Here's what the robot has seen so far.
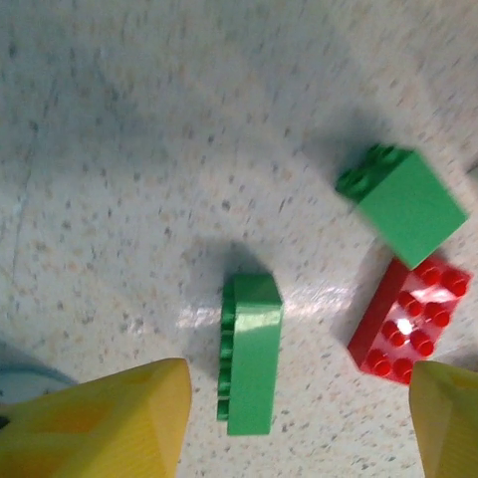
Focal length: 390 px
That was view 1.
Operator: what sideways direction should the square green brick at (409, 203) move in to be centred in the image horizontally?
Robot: left
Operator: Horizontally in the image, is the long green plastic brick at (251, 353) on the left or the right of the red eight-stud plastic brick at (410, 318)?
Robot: left
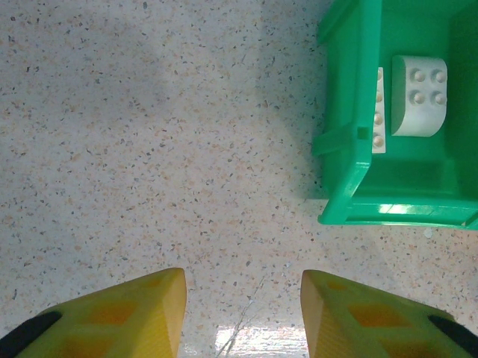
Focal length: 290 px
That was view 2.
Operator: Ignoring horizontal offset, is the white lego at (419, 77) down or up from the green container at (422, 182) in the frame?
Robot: up
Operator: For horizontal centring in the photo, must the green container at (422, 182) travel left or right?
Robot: left
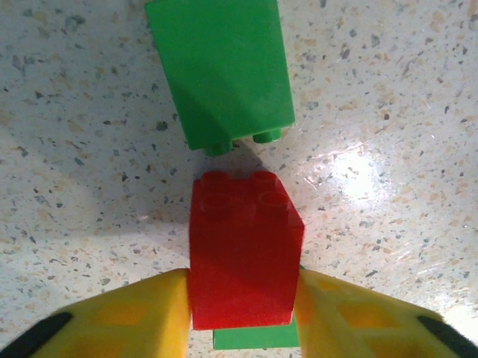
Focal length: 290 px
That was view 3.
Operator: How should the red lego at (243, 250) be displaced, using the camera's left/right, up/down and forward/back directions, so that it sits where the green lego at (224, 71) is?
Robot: 5 mm to the left, 48 mm up, 5 mm back
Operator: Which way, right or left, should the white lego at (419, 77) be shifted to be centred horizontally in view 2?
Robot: left
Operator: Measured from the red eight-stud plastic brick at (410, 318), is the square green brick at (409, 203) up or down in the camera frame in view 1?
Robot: up
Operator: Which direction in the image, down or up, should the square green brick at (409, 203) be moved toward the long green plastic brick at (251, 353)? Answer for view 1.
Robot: down
